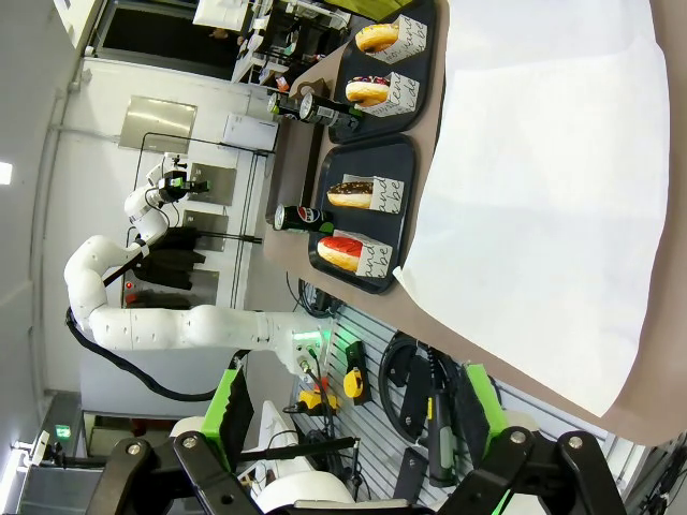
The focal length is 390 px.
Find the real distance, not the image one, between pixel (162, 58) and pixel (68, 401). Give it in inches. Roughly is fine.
~125 in

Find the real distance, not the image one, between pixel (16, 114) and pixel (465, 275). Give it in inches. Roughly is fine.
~108 in

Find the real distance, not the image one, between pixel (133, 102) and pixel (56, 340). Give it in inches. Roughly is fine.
~84 in

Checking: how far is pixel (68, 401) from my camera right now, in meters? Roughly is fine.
~2.80 m

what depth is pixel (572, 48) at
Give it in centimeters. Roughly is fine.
~30 cm

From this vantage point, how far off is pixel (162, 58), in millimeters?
~2863 mm

